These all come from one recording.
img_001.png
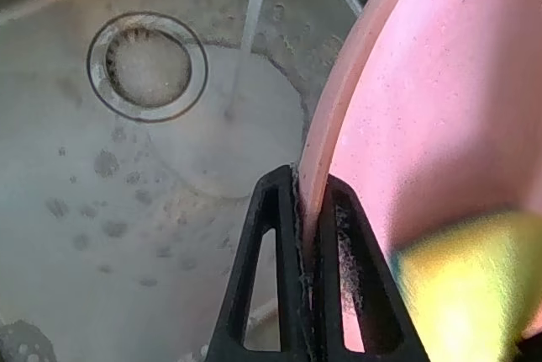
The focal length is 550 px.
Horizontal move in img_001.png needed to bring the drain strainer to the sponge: right.
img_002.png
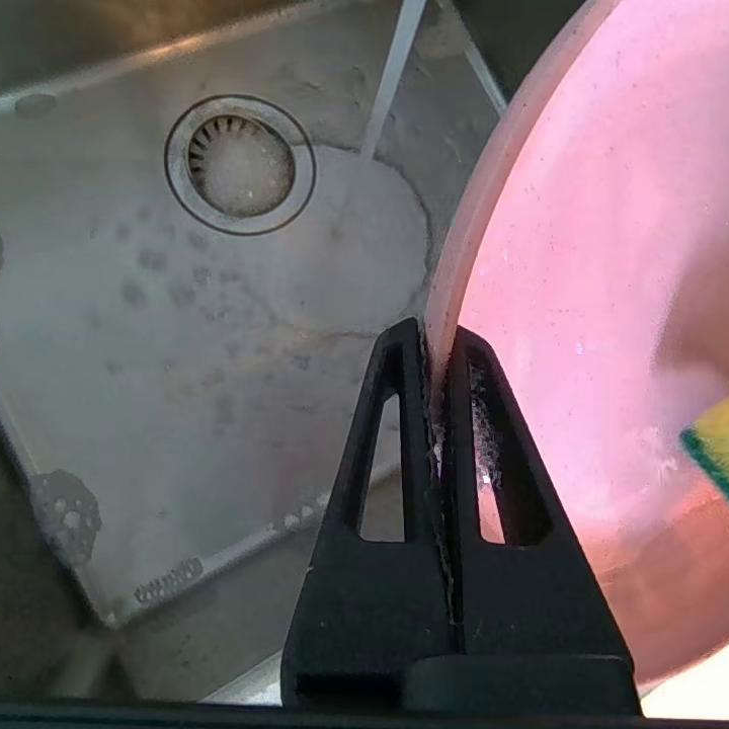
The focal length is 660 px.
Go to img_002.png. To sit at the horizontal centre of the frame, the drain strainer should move right.
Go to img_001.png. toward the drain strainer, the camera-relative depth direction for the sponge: farther
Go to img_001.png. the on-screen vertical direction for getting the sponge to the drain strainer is up
